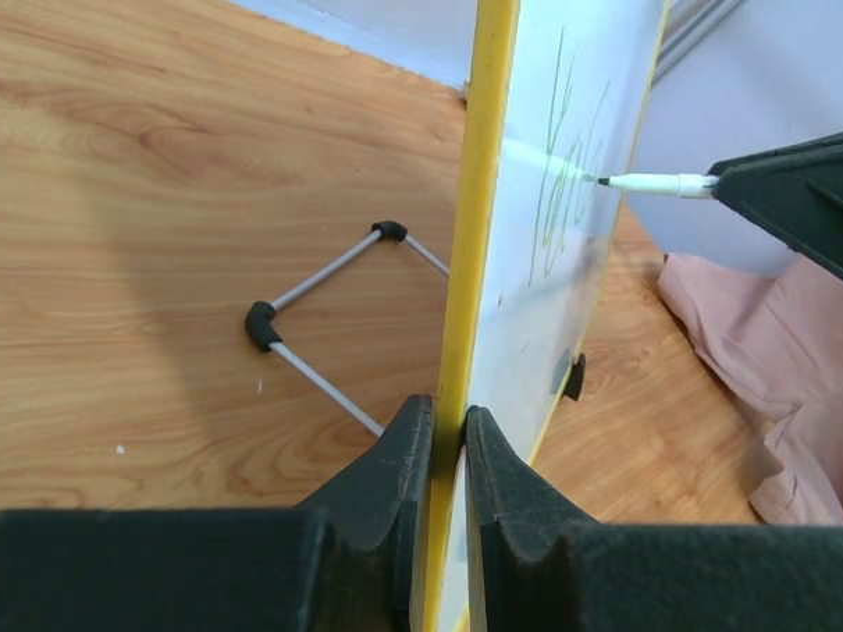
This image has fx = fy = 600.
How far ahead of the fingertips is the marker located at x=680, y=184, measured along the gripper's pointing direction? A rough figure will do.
~5 in
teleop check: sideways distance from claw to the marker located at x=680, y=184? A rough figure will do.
Right: 4 in
